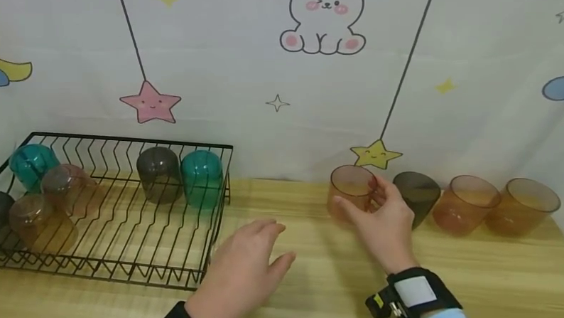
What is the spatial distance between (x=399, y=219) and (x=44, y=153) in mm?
613

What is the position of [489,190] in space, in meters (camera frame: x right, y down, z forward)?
(0.361, 0.058, 0.675)

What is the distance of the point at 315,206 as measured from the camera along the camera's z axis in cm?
68.6

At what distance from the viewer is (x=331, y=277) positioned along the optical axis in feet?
1.936

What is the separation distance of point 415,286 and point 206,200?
1.116 feet

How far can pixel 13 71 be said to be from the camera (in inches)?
20.59

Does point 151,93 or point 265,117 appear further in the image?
point 265,117

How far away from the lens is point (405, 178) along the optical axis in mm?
629

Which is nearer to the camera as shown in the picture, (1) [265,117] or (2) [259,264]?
(2) [259,264]

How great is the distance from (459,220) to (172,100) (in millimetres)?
555

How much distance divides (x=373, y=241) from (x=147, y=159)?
1.303 feet

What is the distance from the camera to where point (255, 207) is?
2.211 ft

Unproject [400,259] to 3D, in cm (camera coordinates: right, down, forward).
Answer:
(15.1, 14.4, 49.2)

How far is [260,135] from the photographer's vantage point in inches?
25.44

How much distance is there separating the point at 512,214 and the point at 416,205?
0.184 metres

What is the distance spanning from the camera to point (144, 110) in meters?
0.582

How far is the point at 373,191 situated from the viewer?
605 millimetres

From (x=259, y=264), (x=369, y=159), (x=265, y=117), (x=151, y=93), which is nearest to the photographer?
(x=259, y=264)

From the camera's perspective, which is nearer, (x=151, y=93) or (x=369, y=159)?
(x=151, y=93)

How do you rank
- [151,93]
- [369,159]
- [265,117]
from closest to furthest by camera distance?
[151,93]
[265,117]
[369,159]

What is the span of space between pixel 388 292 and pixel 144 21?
524 mm

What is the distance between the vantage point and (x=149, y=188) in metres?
0.617

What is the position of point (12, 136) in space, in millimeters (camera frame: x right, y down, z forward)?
(-502, -45, 589)
